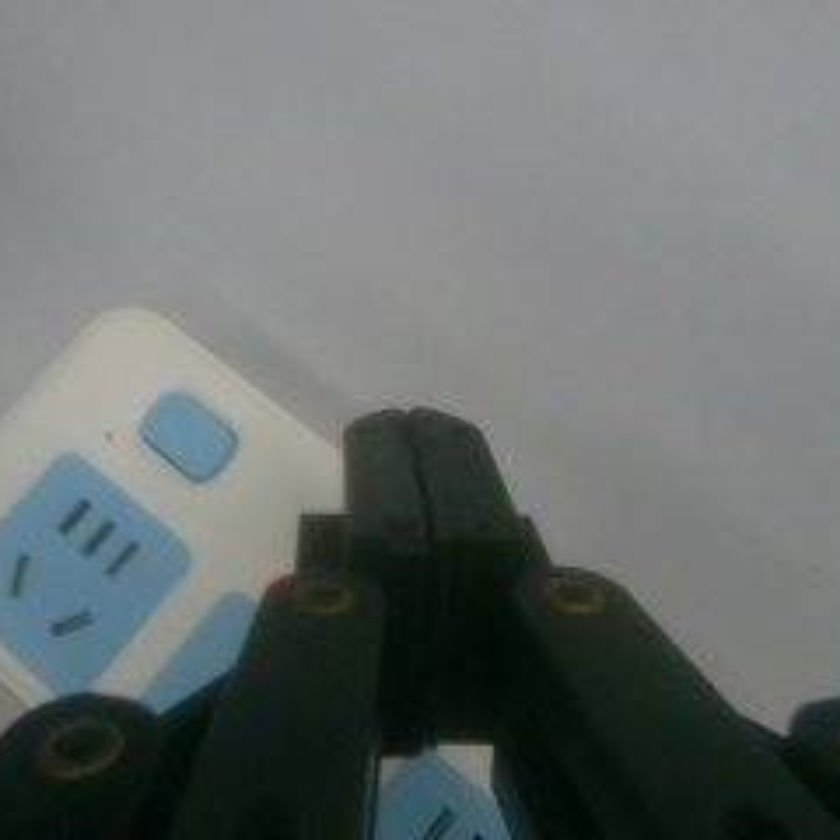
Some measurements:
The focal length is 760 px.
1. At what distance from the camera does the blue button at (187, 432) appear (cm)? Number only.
15
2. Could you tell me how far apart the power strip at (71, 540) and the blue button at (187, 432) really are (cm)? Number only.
3
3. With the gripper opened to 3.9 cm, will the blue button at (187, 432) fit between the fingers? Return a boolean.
true
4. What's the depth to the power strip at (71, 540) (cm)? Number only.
14
